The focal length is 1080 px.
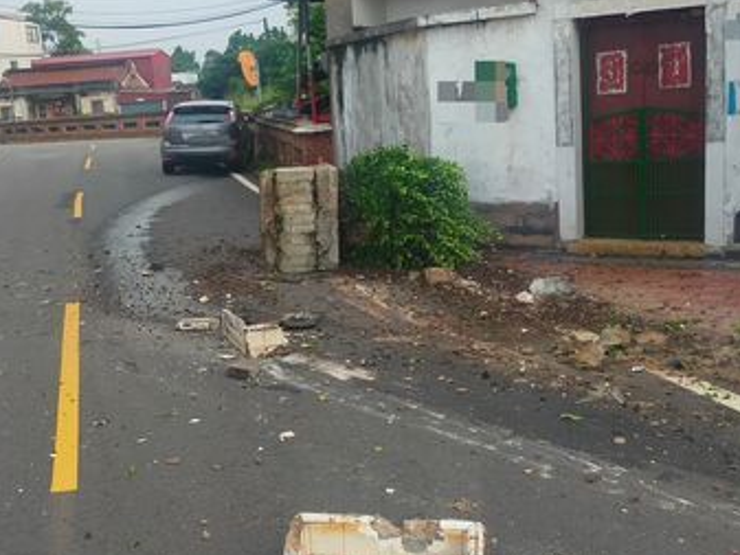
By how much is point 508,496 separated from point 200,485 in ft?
4.77

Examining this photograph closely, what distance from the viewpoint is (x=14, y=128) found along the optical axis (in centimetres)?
5369

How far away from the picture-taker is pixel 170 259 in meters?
11.8

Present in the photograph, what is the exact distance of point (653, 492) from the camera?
5.13 metres

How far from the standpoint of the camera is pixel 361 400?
658 cm

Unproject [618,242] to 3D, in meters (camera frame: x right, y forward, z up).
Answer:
(2.49, 11.15, 0.35)

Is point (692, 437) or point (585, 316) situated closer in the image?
point (692, 437)

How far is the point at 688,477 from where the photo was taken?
17.5ft

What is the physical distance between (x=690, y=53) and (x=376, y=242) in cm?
343

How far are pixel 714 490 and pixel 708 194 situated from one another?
19.2ft

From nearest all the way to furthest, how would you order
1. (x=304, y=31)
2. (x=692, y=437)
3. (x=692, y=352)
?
(x=692, y=437)
(x=692, y=352)
(x=304, y=31)

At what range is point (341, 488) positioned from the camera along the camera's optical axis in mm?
5143

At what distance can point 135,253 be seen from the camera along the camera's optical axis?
40.7 ft

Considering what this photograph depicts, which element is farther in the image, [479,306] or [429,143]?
[429,143]

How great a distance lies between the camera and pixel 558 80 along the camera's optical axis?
11022mm

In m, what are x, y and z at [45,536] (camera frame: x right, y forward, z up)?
(-1.41, 4.62, -1.13)

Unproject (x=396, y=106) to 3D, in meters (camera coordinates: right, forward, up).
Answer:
(0.30, 12.65, 1.99)

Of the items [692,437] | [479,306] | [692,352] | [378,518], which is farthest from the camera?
[479,306]

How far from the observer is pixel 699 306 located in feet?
29.0

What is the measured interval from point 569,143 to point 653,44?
123 cm

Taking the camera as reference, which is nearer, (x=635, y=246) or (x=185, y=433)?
(x=185, y=433)

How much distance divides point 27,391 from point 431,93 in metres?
6.50

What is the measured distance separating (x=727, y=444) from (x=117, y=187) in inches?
650
